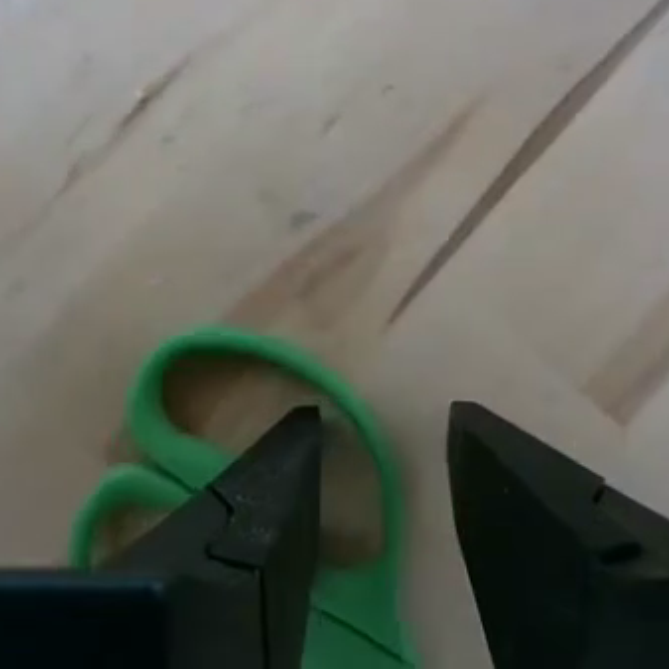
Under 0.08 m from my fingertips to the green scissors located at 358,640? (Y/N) Y
